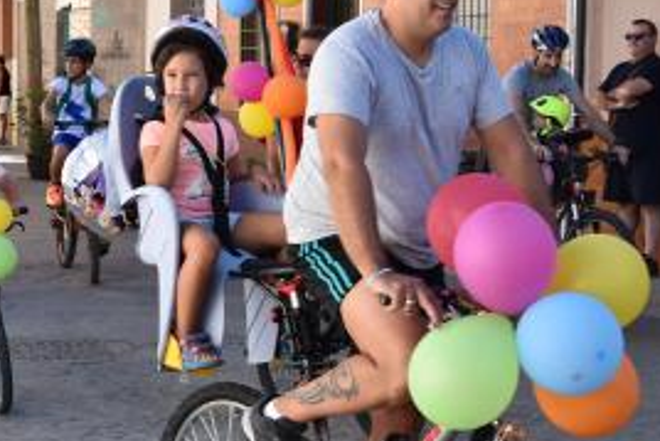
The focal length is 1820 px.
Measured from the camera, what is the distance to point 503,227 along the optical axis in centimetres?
372

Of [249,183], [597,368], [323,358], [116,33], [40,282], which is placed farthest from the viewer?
[116,33]

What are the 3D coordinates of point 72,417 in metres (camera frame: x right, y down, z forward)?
(-1.12, 0.86, 7.85)

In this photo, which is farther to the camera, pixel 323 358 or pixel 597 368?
pixel 323 358

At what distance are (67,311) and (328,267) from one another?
7.20 metres

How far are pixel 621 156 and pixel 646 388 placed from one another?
11.5 feet

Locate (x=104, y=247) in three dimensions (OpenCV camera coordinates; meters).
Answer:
(-1.62, 0.19, 13.02)

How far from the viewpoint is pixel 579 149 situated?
13.2m

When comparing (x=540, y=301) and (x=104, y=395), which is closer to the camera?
(x=540, y=301)

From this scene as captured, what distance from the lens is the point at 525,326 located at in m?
3.74

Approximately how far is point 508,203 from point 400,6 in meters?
0.67

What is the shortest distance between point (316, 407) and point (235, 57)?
17.9 m

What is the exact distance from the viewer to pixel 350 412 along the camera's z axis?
4.24 meters

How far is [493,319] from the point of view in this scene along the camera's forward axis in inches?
150

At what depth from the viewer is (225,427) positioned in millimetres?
4744

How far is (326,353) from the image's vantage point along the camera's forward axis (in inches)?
204

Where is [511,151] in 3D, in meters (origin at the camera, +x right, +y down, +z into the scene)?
(0.43, -0.16, 4.37)

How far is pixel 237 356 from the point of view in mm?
9659

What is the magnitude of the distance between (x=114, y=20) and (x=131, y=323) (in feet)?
54.8

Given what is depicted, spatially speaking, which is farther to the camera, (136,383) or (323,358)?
(136,383)

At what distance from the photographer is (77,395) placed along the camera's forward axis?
8400mm

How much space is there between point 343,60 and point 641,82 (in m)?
9.82

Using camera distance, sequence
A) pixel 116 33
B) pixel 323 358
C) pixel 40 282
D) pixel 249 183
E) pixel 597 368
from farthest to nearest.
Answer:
1. pixel 116 33
2. pixel 40 282
3. pixel 249 183
4. pixel 323 358
5. pixel 597 368
